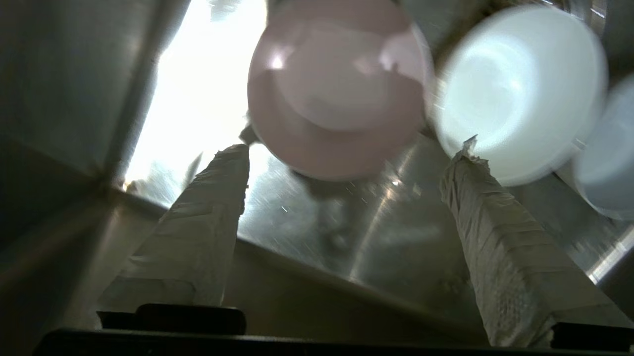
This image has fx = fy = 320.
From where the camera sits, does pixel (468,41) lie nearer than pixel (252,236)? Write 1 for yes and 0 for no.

1

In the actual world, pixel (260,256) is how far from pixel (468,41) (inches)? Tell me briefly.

The estimated distance from pixel (468,41) to pixel (260,256) is 10.1 inches.

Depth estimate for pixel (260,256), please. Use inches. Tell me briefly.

Pixel (260,256) lies at roughly 11.9 inches from the camera.

